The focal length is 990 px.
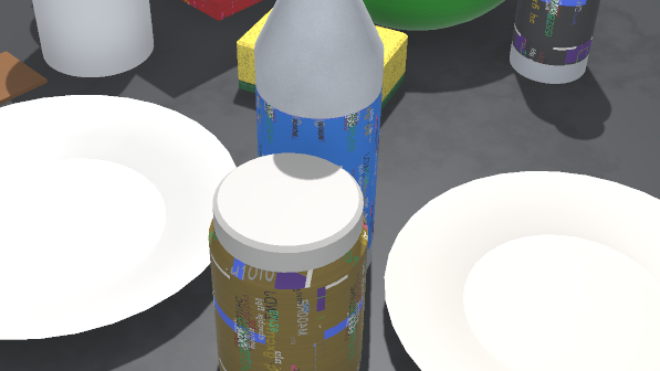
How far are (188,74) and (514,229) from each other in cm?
25.4

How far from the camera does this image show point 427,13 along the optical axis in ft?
2.195

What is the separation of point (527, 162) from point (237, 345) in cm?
25.0

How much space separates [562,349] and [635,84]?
0.849 feet

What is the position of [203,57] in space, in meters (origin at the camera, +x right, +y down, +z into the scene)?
(-0.087, -0.089, 0.692)

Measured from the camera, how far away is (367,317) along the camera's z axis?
51.1 cm

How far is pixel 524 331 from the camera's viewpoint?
50.0 cm

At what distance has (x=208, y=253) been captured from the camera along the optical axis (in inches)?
20.36

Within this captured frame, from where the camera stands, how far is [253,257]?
0.402 meters

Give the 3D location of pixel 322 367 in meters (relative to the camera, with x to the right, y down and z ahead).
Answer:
(-0.003, 0.081, 0.443)

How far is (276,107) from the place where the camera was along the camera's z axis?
17.92 inches

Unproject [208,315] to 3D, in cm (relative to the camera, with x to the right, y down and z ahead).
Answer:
(-6.2, 6.6, 51.1)

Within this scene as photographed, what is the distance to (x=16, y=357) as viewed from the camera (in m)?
0.489

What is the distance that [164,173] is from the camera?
0.585 meters

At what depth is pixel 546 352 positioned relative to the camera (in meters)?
0.490
